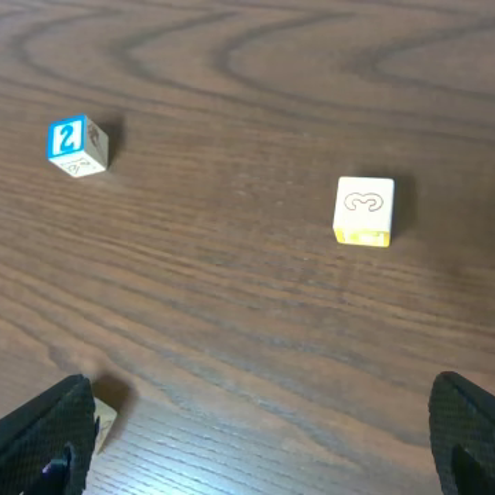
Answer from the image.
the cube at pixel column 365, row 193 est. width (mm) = 29
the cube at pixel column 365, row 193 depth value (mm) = 241
